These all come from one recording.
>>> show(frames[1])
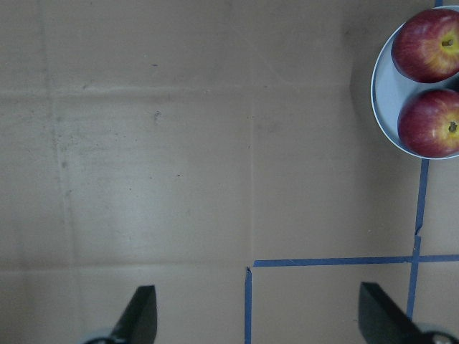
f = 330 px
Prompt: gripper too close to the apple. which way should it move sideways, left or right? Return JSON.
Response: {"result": "left"}

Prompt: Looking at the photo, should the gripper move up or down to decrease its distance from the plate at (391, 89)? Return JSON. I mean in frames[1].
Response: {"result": "up"}

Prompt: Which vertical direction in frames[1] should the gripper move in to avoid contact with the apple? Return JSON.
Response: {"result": "down"}

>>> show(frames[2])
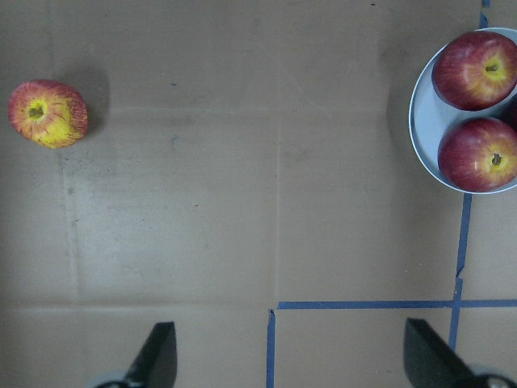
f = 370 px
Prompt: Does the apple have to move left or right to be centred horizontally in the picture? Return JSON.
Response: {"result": "right"}

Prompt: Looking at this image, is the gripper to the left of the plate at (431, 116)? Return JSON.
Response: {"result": true}

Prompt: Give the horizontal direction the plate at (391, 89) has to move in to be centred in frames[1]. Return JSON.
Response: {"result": "left"}

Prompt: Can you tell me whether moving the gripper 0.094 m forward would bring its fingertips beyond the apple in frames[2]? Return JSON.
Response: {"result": false}

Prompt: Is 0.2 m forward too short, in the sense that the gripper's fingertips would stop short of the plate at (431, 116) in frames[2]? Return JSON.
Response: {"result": true}

